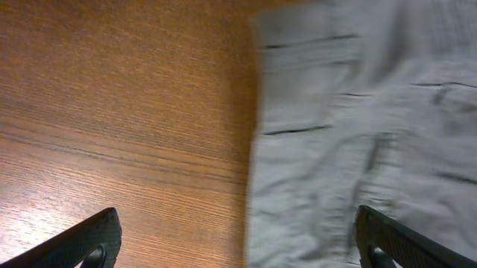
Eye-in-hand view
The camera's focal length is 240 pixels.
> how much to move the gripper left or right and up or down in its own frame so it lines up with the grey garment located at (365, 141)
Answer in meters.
Right: 0.113 meters / down: 0.027 meters.
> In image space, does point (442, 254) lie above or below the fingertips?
Below.
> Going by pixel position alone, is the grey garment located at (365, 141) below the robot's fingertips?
No.
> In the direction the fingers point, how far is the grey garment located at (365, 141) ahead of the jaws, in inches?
Around 4.7 inches.
